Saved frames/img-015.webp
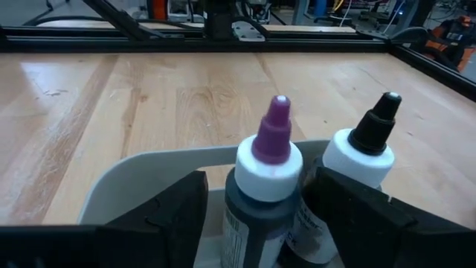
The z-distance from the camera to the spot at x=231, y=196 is 0.10 metres.
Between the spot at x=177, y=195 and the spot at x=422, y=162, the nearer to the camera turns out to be the spot at x=177, y=195.
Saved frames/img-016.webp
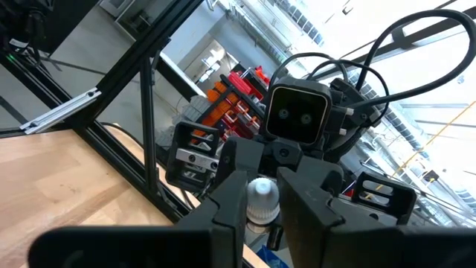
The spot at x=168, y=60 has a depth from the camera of 4.52 metres.
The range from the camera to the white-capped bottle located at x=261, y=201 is 0.10 metres.
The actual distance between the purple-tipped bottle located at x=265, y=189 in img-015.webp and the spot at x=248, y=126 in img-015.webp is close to 0.19 metres.
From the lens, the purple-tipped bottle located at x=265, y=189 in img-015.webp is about 0.09 metres away.
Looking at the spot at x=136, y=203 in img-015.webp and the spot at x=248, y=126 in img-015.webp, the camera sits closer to the spot at x=136, y=203 in img-015.webp.
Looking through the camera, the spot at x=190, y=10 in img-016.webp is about 0.50 metres away.
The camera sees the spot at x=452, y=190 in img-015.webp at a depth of 0.22 metres.
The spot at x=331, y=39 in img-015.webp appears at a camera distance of 0.53 metres.
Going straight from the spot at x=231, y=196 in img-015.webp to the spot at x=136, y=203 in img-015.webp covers 0.07 metres.
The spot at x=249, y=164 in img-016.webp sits 0.16 metres from the camera.
